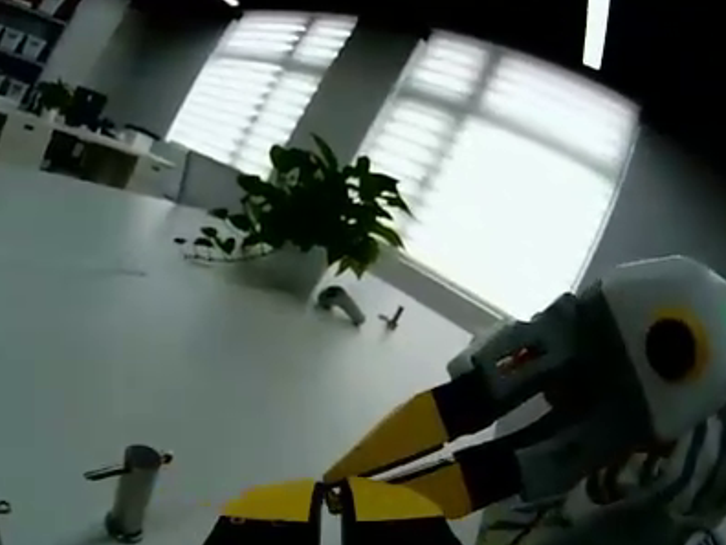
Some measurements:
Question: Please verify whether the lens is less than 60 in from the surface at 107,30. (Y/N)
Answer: N.

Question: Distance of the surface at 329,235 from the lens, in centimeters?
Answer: Approximately 84.2 cm.

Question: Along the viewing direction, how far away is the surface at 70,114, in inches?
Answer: Approximately 101.1 in.

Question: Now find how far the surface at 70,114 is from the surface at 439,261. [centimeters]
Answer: Approximately 340.9 cm.

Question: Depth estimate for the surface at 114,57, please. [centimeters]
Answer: Approximately 407.8 cm.

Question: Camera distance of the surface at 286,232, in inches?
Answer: Approximately 32.5 in.

